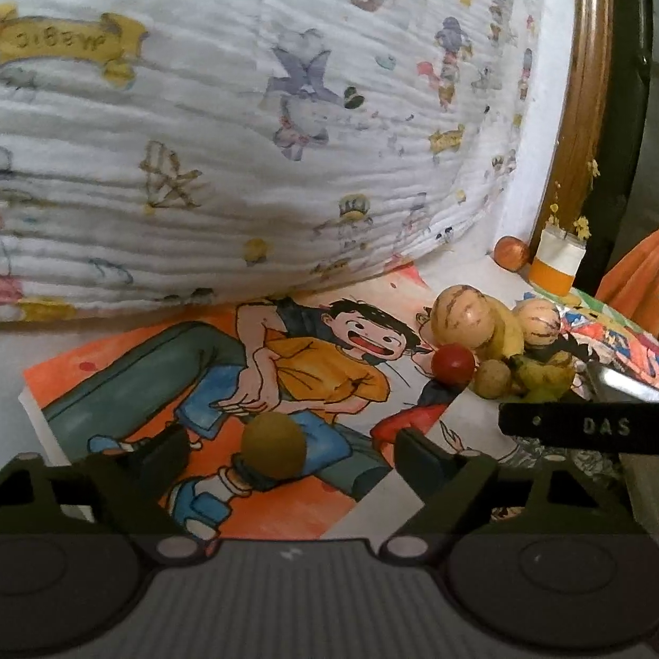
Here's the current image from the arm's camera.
Q: Within the frame, could more equal-width items be lined up side by side to the left of the orange drawing at (141,389) than to its right?
A: no
Q: If this image were mirrored top-to-bottom, would the brown round fruit at (274,446) then be to the right or left of the orange drawing at (141,389)?
A: right
